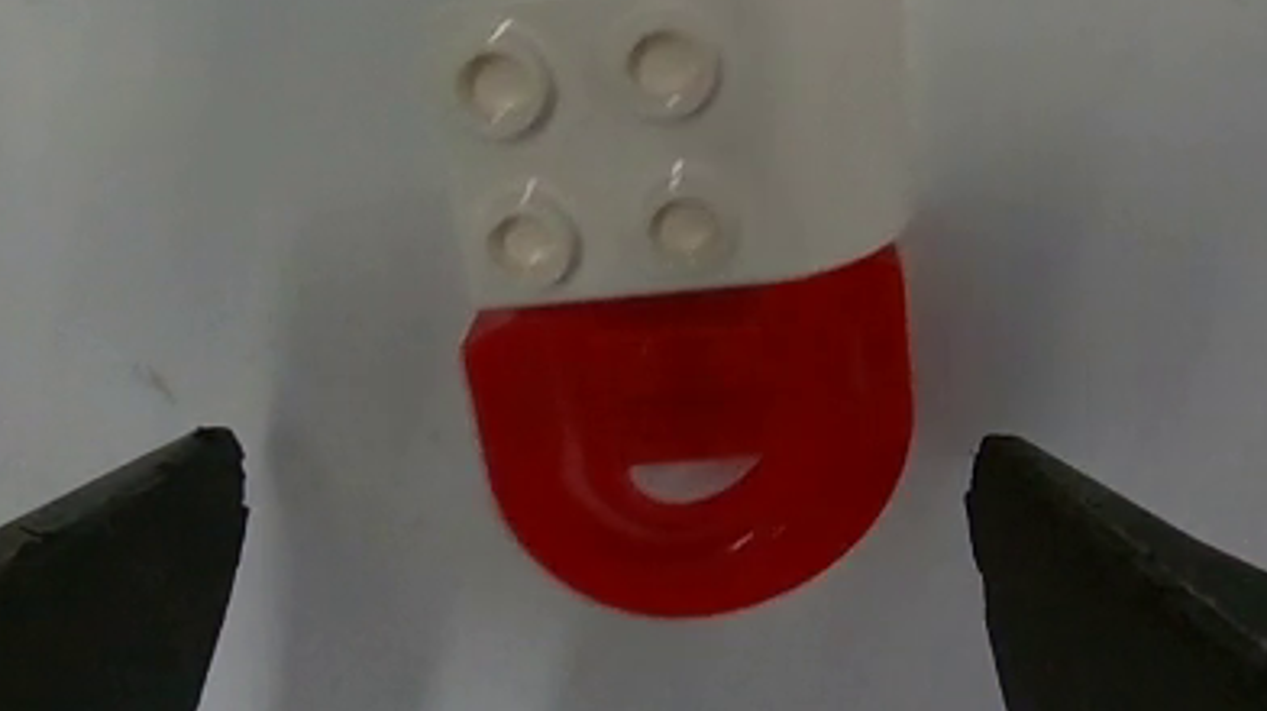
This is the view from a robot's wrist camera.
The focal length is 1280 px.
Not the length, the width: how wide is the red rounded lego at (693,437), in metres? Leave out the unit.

0.048

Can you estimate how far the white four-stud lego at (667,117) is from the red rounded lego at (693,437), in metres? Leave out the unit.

0.037

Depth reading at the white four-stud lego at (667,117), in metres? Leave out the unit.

0.122

